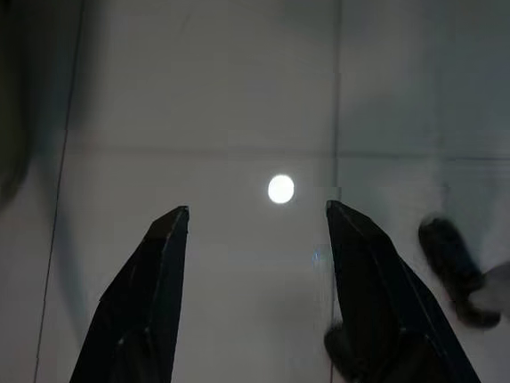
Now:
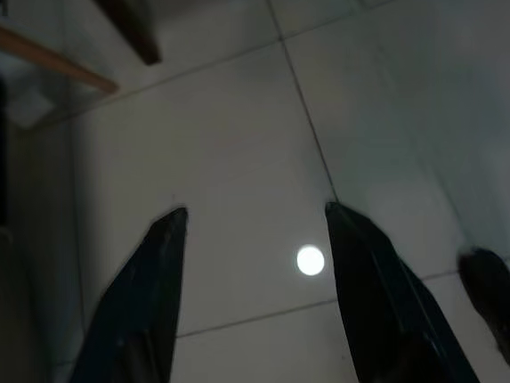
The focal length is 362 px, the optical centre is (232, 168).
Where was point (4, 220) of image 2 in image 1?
[16, 7]
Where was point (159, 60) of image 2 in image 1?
out of view
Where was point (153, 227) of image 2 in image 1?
on the gripper
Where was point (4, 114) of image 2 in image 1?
out of view
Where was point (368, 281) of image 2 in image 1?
on the gripper
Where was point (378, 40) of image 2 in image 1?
out of view
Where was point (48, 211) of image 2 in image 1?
[62, 10]
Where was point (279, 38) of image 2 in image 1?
out of view
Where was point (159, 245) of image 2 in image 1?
on the gripper
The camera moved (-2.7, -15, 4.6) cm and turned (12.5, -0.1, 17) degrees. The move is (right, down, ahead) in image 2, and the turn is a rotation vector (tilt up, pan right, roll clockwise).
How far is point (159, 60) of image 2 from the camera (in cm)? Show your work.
Match in image 1: out of view, so can't triangulate
Depth by eye ≈ 86.9 cm
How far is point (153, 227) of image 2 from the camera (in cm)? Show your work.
Match in image 1: it moves with the camera, so can't triangulate
Depth by eye ≈ 9.3 cm
